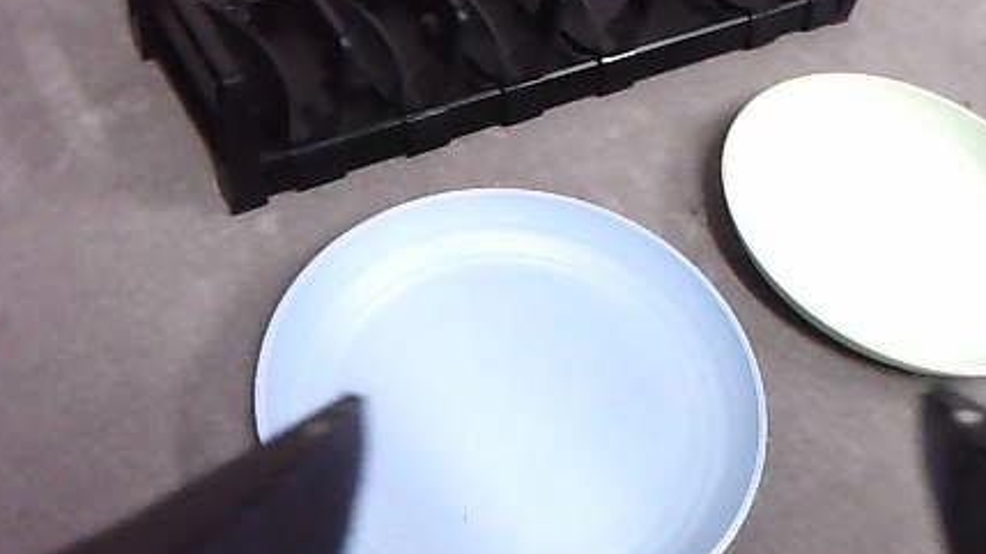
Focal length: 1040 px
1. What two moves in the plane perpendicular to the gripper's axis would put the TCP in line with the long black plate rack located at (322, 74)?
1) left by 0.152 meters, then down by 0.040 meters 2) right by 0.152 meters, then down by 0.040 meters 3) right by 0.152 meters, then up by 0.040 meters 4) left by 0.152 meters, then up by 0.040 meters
1) left by 0.152 meters, then down by 0.040 meters
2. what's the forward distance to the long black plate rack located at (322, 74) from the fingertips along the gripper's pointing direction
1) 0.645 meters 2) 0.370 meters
2) 0.370 meters
